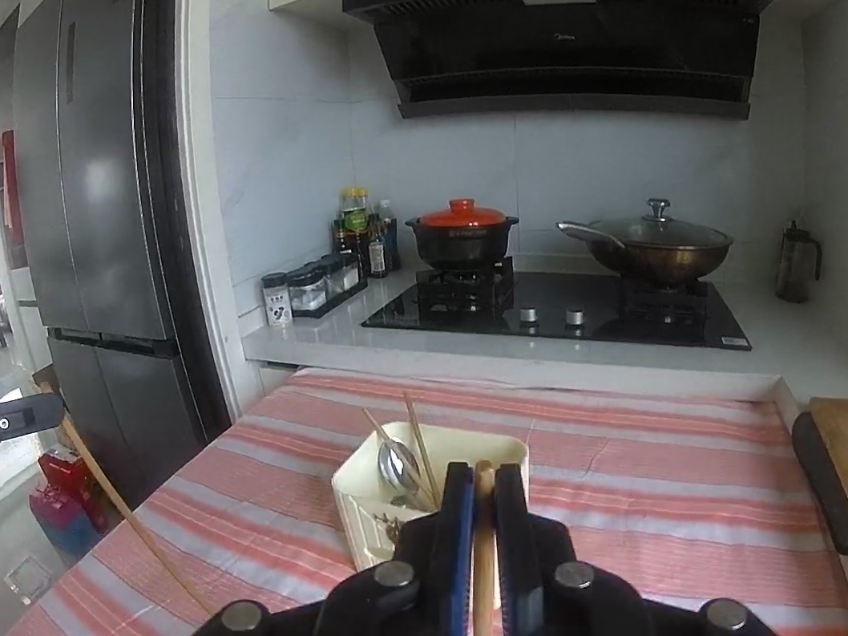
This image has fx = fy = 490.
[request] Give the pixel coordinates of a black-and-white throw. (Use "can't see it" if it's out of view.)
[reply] can't see it
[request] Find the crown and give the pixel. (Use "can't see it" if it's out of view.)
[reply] can't see it
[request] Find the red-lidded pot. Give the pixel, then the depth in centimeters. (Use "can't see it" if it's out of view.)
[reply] column 462, row 232, 101.1 centimeters
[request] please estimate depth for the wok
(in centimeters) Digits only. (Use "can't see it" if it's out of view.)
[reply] 85.5
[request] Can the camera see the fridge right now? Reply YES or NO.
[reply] YES
